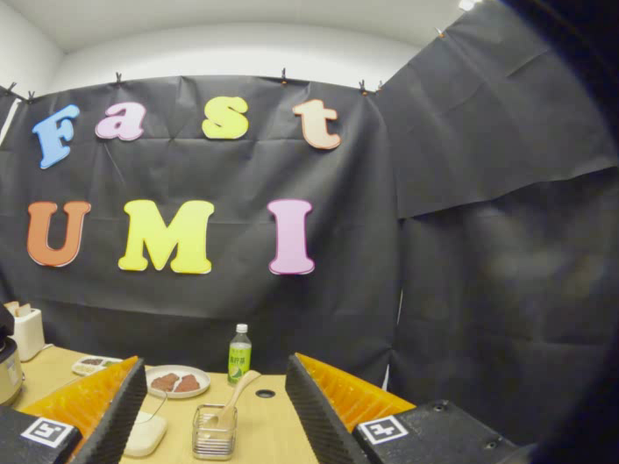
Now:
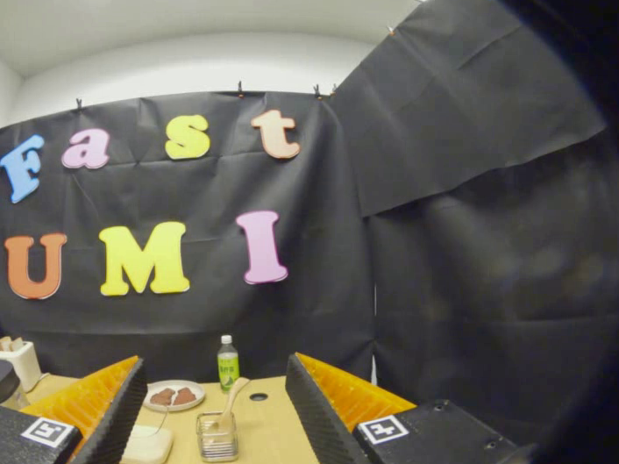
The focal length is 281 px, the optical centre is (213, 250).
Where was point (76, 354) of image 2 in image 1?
[84, 327]
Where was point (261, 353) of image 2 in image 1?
[276, 348]
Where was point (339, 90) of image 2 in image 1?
[385, 87]
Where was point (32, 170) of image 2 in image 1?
[64, 138]
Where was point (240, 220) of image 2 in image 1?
[272, 207]
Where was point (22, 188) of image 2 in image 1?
[52, 154]
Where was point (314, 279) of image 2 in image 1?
[340, 276]
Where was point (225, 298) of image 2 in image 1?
[246, 286]
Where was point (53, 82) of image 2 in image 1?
[94, 58]
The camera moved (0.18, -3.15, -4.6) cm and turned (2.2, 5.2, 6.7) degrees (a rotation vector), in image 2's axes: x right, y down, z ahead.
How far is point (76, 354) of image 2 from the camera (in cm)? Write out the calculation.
In image 1: (84, 327)
Lens distortion: too large to triangulate
Depth: about 100.2 cm
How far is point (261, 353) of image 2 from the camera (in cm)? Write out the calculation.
In image 1: (276, 348)
Lens distortion: too large to triangulate
Depth: about 105.4 cm
